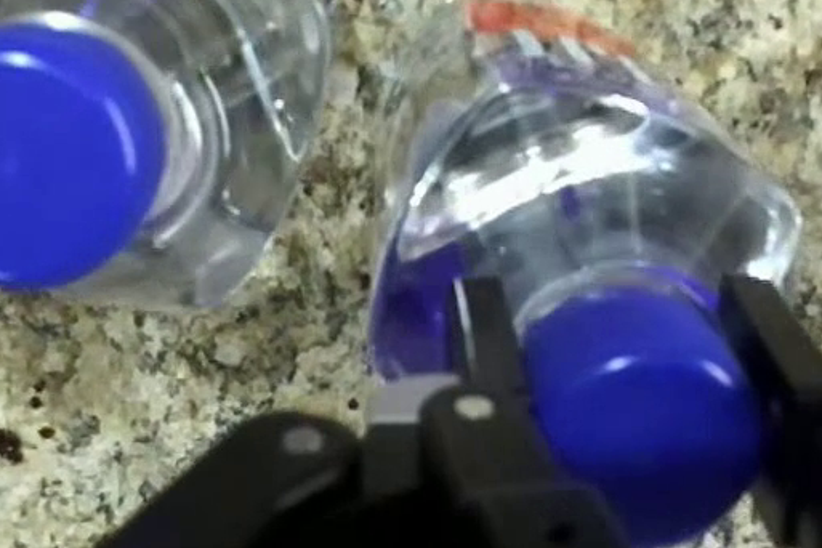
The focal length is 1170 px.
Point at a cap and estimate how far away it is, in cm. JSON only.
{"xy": [26, 124], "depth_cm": 12.9}
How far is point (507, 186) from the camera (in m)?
0.173
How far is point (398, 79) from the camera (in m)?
0.301
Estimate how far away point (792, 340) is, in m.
0.146
